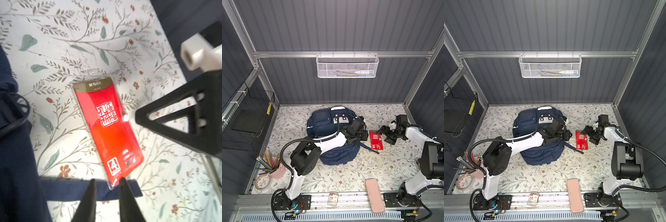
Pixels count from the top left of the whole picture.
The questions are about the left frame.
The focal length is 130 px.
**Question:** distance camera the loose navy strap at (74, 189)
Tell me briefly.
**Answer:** It's roughly 176 mm from the lens.

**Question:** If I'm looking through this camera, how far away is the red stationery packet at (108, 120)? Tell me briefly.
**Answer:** Its depth is about 224 mm.

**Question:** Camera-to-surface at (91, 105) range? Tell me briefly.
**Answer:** About 214 mm.

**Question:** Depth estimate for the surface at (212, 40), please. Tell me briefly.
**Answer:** Approximately 156 mm.

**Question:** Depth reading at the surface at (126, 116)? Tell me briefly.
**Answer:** Roughly 243 mm.

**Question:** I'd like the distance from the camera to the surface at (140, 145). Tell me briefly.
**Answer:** That's 260 mm.

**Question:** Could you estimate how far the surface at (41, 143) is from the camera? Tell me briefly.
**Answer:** The camera is 170 mm from the surface at (41, 143).

